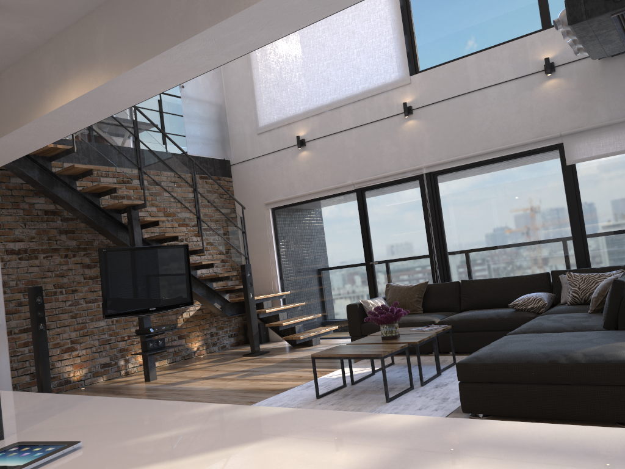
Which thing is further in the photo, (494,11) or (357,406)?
(494,11)

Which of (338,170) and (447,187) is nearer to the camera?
(447,187)

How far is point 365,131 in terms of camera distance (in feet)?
23.9

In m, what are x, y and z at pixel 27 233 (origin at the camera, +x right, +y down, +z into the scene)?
(-3.16, -0.10, 6.01)

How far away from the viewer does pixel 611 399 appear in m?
2.81

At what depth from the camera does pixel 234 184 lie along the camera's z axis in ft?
28.7

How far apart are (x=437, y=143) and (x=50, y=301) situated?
4.92 meters

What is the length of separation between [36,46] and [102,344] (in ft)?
13.2

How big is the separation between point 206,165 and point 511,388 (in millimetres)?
6265

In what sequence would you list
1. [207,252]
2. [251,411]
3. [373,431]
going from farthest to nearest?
[207,252], [251,411], [373,431]

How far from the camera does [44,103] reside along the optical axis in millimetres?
3490

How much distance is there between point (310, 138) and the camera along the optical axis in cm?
782

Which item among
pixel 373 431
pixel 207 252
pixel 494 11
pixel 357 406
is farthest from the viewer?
pixel 207 252

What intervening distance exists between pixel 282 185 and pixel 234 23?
5.58 m

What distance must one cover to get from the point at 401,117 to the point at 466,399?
4510 mm

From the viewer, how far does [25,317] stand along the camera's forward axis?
231 inches

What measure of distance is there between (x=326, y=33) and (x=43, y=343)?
17.6ft

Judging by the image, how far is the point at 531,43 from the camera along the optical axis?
6015 mm

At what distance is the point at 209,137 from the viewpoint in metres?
8.38

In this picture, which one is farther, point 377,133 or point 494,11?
point 377,133

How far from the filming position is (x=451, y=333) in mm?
4910

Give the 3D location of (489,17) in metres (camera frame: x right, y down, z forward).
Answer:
(2.08, -2.64, 6.34)

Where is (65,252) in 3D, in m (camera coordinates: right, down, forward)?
(-2.89, 0.11, 6.33)
